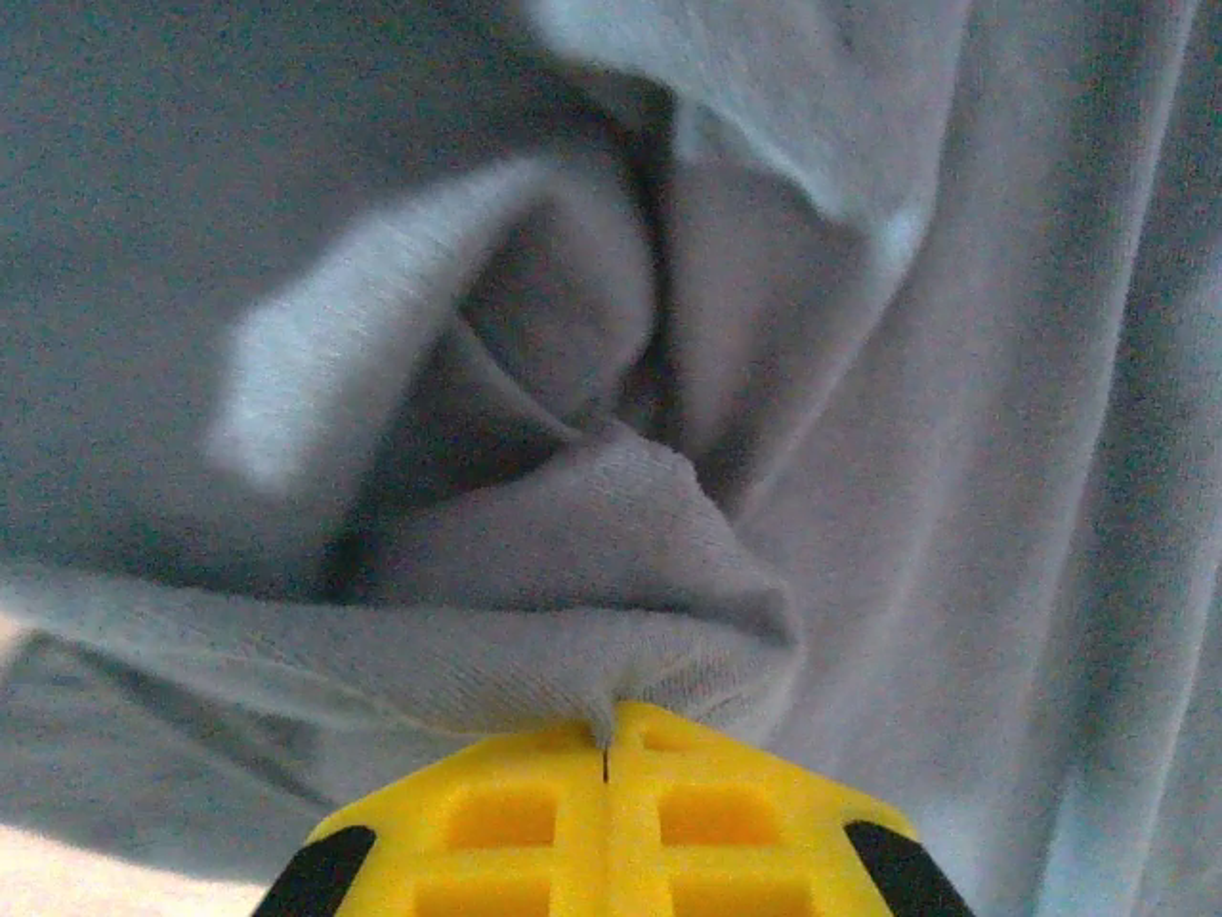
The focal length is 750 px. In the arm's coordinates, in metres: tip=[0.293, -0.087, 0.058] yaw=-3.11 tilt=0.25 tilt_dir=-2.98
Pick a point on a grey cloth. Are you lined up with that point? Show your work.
Grey cloth: pixel (655, 392)
Spot straight below the gripper: (552, 592)
Offset right in the image ~ 0.015 m
Offset up in the image ~ 0.035 m
Image right, in the arm's axes = (cos(yaw), sin(yaw)) = (cos(-3.11), sin(-3.11)) = (-1.000, -0.032)
Image up, in the arm's axes = (-sin(yaw), cos(yaw)) = (0.032, -1.000)
Move = offset right * image right + offset up * image up = 0.015 * (-1.000, -0.032) + 0.035 * (0.032, -1.000) = (-0.014, -0.035) m
Goal = tip + move = (0.293, -0.087) + (-0.014, -0.035) = (0.279, -0.122) m
Length of the move = sqrt((-0.014)**2 + (-0.035)**2) = 0.038 m
Lined up (within 0.02 m)? 0.038 >= 0.02, so no
